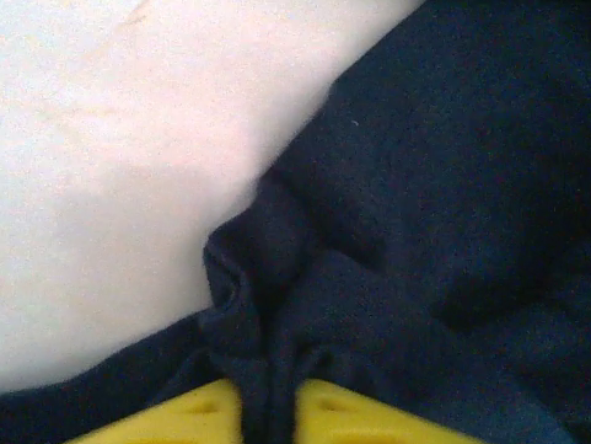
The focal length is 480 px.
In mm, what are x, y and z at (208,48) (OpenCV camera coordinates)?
(-18, -35, 97)

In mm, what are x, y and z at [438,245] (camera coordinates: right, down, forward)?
(31, 5, 108)

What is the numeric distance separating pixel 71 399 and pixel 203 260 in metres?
0.04

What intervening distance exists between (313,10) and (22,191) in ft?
0.23

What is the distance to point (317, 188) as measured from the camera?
0.329ft

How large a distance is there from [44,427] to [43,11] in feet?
0.25

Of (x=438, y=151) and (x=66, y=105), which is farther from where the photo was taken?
(x=438, y=151)

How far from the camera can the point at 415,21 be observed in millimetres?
111

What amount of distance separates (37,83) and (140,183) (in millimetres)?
27

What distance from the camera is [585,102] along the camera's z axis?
0.388 ft

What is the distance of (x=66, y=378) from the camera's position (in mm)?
89

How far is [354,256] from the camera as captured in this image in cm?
10.1

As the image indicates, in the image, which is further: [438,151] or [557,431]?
[438,151]

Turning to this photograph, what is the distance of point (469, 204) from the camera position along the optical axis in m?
0.11

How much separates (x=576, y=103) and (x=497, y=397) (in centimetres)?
7.3

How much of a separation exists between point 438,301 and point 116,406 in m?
0.07

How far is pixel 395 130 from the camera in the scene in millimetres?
108

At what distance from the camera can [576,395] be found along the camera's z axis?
97 millimetres

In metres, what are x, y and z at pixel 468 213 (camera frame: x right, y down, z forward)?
(0.039, -0.002, 0.111)

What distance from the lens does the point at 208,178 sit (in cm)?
9.7

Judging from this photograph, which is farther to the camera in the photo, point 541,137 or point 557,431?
point 541,137
